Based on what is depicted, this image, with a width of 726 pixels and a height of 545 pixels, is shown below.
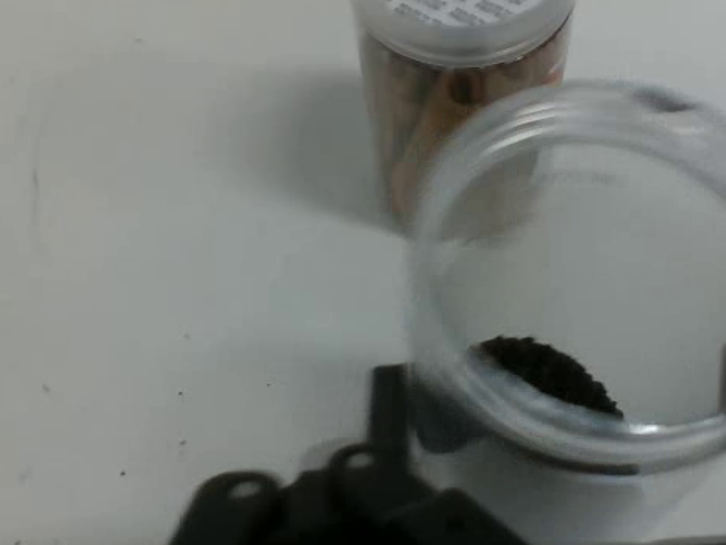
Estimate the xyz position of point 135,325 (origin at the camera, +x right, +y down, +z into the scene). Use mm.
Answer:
(-80, 19, 340)

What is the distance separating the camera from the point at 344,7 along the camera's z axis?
398 millimetres

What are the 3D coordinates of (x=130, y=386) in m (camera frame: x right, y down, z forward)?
(-0.079, 0.039, 0.330)

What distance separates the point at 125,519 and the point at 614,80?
241mm

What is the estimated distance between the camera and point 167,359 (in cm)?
33.3

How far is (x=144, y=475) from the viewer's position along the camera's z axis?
0.315 metres

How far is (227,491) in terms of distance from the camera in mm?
136

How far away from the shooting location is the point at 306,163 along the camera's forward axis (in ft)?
1.196

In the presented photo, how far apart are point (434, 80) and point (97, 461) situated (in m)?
0.168

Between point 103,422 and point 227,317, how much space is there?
5.4cm

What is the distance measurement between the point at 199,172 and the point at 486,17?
16.1 cm

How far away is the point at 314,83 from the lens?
381 mm

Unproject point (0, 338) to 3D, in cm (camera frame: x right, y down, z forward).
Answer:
(-12.7, 2.3, 34.3)

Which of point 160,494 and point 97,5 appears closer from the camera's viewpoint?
point 160,494

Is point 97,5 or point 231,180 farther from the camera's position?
point 97,5

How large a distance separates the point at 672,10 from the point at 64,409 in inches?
10.97

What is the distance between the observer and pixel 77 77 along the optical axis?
15.47 inches

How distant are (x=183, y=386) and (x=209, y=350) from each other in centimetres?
1.5

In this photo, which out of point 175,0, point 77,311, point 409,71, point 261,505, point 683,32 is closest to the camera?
point 261,505

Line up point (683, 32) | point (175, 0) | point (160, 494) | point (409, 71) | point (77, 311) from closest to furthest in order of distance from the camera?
point (409, 71) → point (160, 494) → point (77, 311) → point (683, 32) → point (175, 0)

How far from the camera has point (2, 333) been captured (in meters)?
0.343

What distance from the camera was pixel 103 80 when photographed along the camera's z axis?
39.1cm

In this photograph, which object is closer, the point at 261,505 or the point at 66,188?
the point at 261,505
